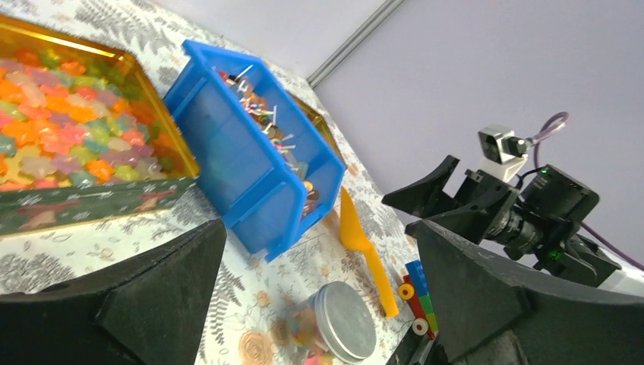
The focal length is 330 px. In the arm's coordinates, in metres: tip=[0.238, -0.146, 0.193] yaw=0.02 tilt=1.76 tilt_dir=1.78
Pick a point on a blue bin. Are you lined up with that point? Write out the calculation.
Blue bin: pixel (249, 182)
Going straight down, the gripper lands: below the picture
Offset right in the picture ≈ 0.015 m
Offset up in the picture ≈ 0.179 m
Picture right, in the arm's axes = (cos(yaw), sin(yaw)) = (cos(0.02), sin(0.02)) = (1.000, 0.020)
Picture up, in the arm's axes = (-sin(yaw), cos(yaw)) = (-0.020, 1.000)
Move = offset right × picture right + offset up × picture up = 0.015 × (1.000, 0.020) + 0.179 × (-0.020, 1.000) = (0.011, 0.179) m
New position = tip + move = (0.238, -0.146) + (0.011, 0.179) = (0.249, 0.033) m
Distance to move = √(0.011² + 0.179²) = 0.179 m
Lined up (within 0.02 m)? 0.179 ≥ 0.02, so no
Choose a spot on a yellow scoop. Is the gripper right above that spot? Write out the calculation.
Yellow scoop: pixel (354, 239)
Going straight down, the gripper lands: below the picture
Offset right in the picture ≈ 0.240 m
Offset up in the picture ≈ 0.285 m
Picture right, in the arm's axes = (cos(yaw), sin(yaw)) = (cos(0.02), sin(0.02)) = (1.000, 0.020)
Picture up, in the arm's axes = (-sin(yaw), cos(yaw)) = (-0.020, 1.000)
Move = offset right × picture right + offset up × picture up = 0.240 × (1.000, 0.020) + 0.285 × (-0.020, 1.000) = (0.234, 0.290) m
New position = tip + move = (0.238, -0.146) + (0.234, 0.290) = (0.472, 0.144) m
Distance to move = √(0.234² + 0.290²) = 0.373 m
Lined up (within 0.02 m)? 0.373 ≥ 0.02, so no
